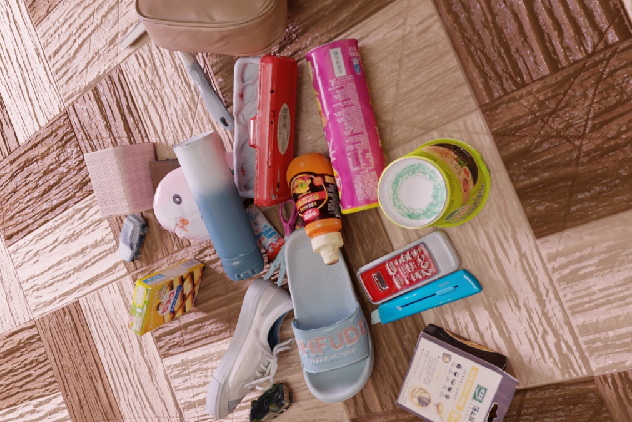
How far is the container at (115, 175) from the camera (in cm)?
96.0
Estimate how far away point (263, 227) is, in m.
0.85
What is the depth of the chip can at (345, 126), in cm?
73.3
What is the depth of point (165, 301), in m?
0.90
